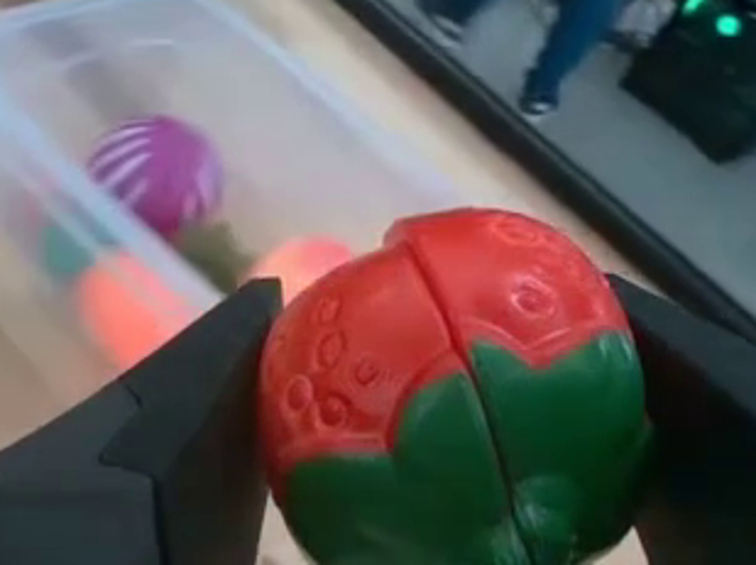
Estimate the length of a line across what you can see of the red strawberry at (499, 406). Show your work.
Real span ≈ 3.9 cm
Edges: (258, 406), (644, 406)
Apparent span = 644 − 258 = 386 px
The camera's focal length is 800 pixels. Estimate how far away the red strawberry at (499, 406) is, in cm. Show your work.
Depth = focal length × real span / apparent span = 800 × 3.9 / 386 = 8.1 cm
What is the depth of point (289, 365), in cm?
8.2
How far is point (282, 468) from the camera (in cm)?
7.9
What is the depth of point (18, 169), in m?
0.26
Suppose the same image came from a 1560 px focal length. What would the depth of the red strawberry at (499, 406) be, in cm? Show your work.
Depth = focal length × real span / apparent span = 1560 × 3.9 / 386 = 15.8 cm
